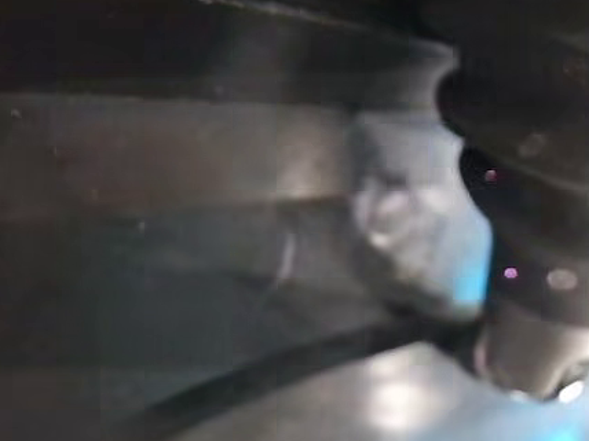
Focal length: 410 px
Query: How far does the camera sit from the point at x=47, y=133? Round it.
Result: 9 centimeters
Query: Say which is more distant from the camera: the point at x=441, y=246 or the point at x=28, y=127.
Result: The point at x=441, y=246
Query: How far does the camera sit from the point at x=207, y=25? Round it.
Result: 9 centimeters
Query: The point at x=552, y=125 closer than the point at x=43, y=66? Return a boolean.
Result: True
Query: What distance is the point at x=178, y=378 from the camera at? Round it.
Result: 10 centimeters
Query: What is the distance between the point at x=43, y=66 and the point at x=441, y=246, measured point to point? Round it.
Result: 10 centimeters
